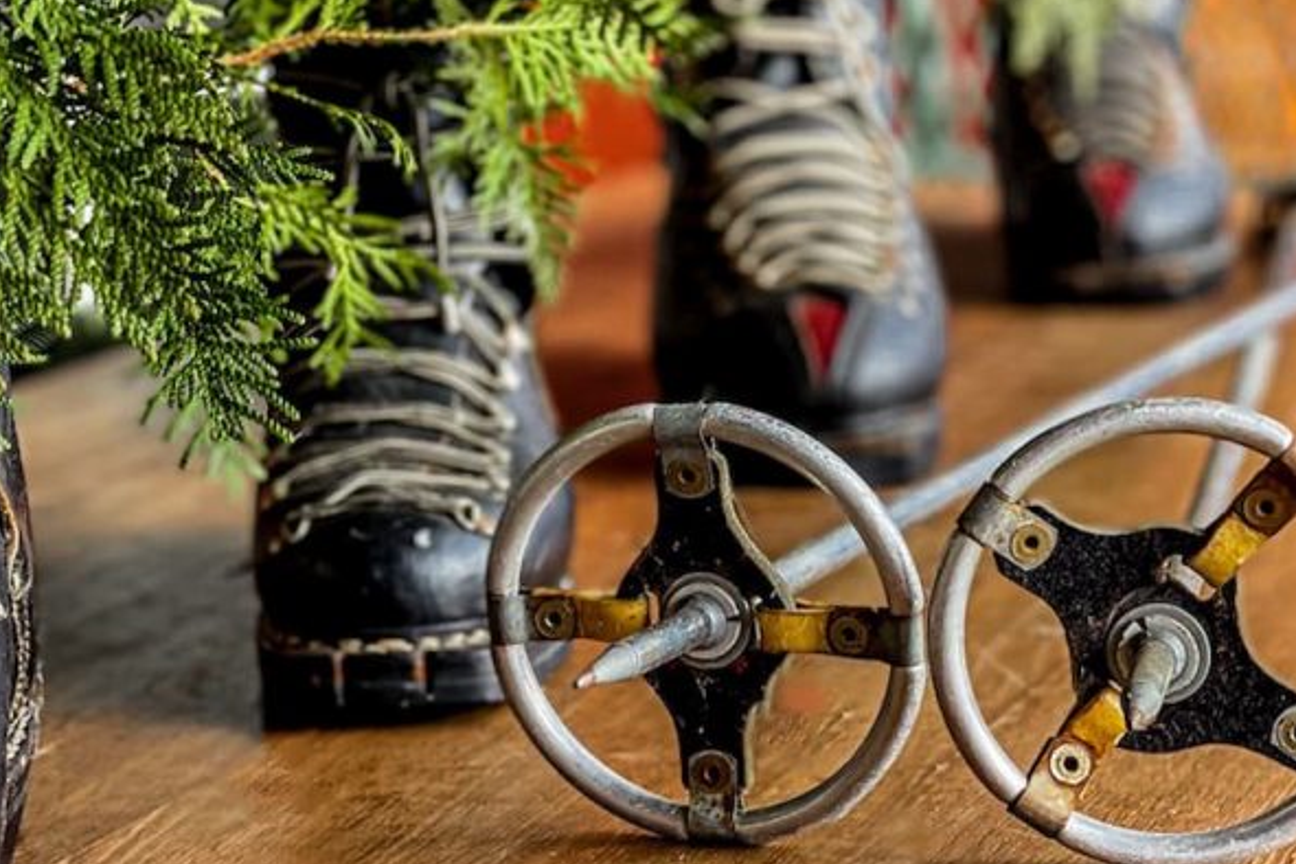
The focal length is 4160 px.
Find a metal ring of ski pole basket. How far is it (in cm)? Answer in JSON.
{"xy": [709, 623], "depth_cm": 121.0}
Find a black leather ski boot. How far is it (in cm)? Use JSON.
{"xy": [398, 448], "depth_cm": 138.2}
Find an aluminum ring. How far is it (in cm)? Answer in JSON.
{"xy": [873, 547], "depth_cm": 118.5}
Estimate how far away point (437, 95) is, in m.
1.41
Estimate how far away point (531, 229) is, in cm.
138.6
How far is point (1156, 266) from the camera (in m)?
1.96
